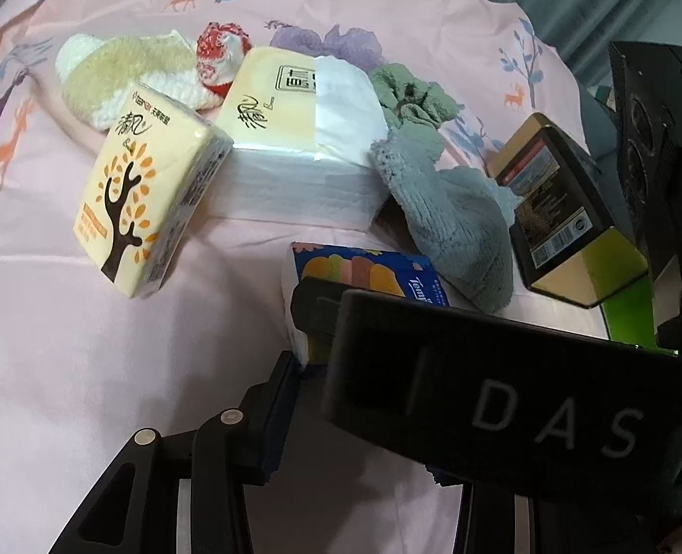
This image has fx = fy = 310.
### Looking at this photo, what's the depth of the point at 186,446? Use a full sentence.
The point at 186,446 has a depth from the camera of 2.5 inches.

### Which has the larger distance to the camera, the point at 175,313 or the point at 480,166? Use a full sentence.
Between the point at 175,313 and the point at 480,166, the more distant from the lens is the point at 480,166.

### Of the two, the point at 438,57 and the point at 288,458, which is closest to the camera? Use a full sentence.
From the camera's viewpoint, the closer of the point at 438,57 and the point at 288,458 is the point at 288,458.

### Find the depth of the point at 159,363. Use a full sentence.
The distance between the lens and the point at 159,363 is 4.0 inches.

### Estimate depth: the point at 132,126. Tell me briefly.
The point at 132,126 is at a depth of 3.3 inches.

